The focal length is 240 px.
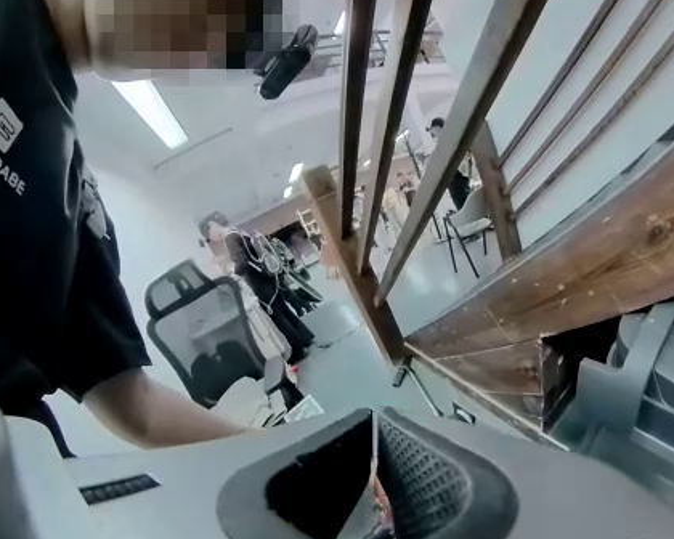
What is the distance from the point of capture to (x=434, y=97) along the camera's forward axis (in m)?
3.383

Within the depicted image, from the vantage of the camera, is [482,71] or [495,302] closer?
[482,71]

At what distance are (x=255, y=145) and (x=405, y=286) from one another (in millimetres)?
2791

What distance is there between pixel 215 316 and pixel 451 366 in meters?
1.211

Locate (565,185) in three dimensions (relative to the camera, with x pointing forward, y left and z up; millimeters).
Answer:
(1182, -1543, 617)

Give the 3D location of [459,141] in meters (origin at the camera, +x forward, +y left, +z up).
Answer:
(0.380, -0.218, 0.239)

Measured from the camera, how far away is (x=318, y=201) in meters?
1.288

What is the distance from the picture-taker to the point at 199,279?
3.722 feet

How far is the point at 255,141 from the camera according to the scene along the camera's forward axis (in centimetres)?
309.8

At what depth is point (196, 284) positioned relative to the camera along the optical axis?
3.708ft

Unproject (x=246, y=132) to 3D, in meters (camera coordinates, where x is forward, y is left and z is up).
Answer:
(2.843, 1.188, 1.747)

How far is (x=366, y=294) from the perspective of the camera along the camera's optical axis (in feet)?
4.728

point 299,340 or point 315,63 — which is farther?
point 315,63

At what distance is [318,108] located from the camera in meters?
3.039

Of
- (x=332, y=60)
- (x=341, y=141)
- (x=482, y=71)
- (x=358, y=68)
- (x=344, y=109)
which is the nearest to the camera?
(x=482, y=71)

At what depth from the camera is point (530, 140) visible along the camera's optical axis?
128.8 centimetres

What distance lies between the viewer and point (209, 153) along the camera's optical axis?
113.39 inches

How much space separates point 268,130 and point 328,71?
1.642 meters

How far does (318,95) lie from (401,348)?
11.162 feet

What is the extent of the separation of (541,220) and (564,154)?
0.549 metres

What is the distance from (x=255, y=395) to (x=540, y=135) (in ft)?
7.662

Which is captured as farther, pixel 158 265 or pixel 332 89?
pixel 332 89

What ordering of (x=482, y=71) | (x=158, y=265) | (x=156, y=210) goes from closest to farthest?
(x=482, y=71), (x=158, y=265), (x=156, y=210)
